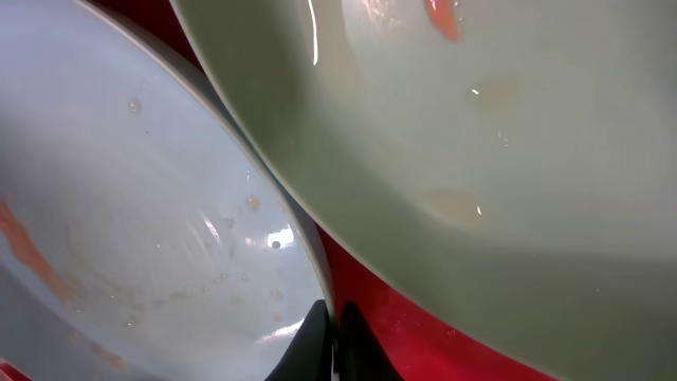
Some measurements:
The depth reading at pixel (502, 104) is 72 millimeters.
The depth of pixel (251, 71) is 85 millimeters.
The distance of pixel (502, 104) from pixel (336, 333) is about 66 millimeters.
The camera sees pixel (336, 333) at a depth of 86 millimeters.
